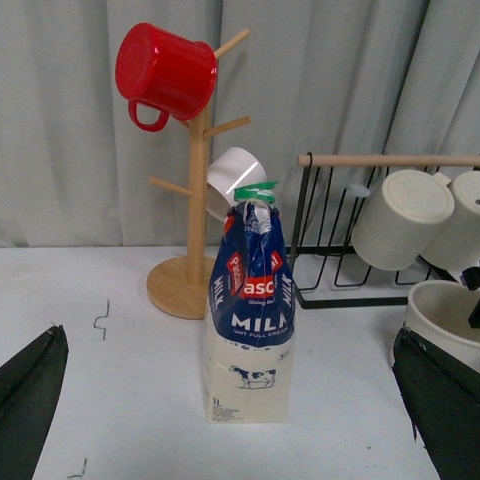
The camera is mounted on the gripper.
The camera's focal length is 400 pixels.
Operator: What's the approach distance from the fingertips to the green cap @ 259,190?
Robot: ~196 mm
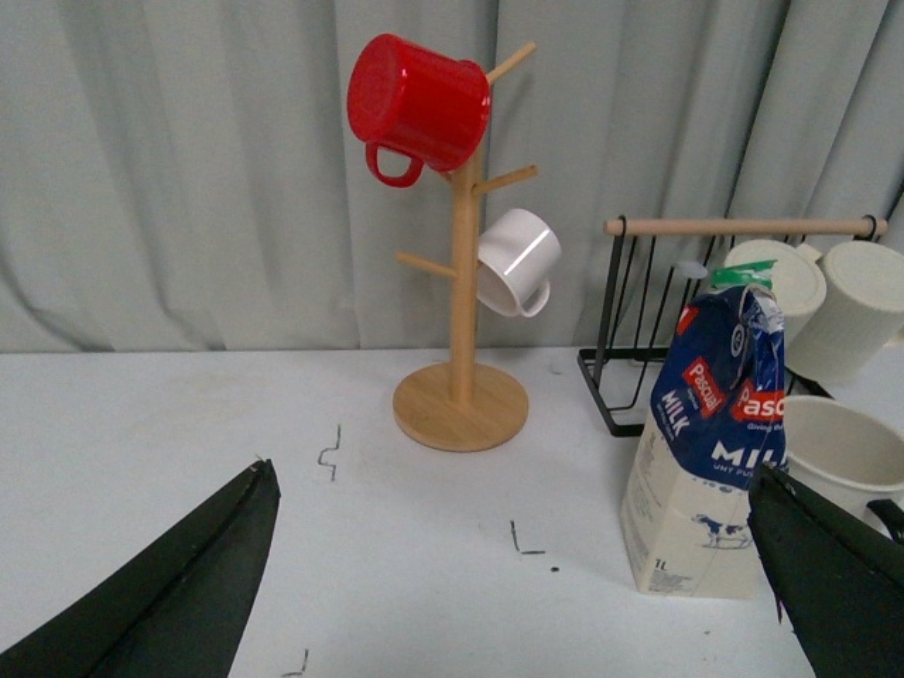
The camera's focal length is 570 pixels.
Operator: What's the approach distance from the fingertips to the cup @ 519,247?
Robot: ~370 mm
